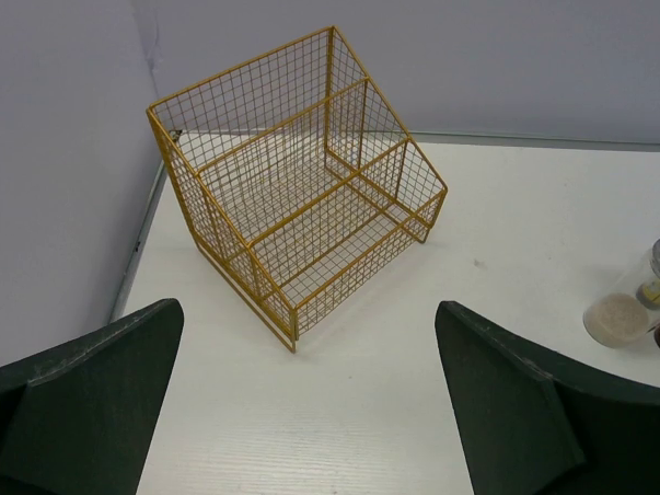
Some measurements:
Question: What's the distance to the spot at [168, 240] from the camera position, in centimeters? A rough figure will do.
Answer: Roughly 62 centimeters.

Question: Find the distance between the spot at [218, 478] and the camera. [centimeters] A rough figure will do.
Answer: It's roughly 44 centimeters from the lens.

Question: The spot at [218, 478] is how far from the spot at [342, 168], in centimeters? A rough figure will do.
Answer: ~48 centimeters

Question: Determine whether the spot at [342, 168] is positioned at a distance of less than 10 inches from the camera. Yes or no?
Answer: No

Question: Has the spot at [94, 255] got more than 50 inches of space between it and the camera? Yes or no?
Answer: No

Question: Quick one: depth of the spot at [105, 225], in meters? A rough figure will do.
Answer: It's 0.59 meters away.

